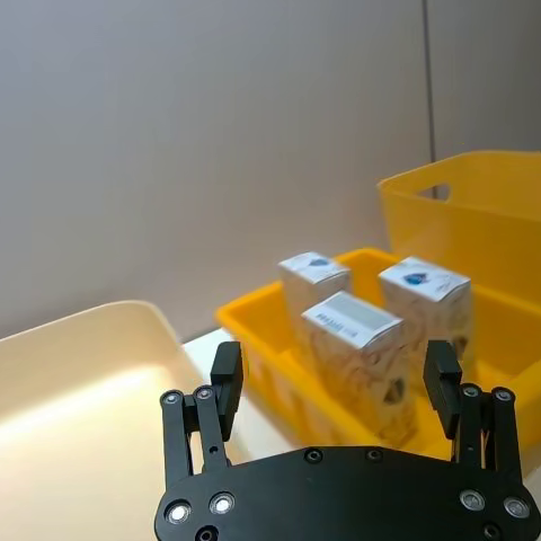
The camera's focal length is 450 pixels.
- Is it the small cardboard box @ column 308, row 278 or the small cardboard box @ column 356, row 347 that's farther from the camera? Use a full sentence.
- Out of the small cardboard box @ column 308, row 278 and the small cardboard box @ column 356, row 347, the one further from the camera is the small cardboard box @ column 308, row 278.
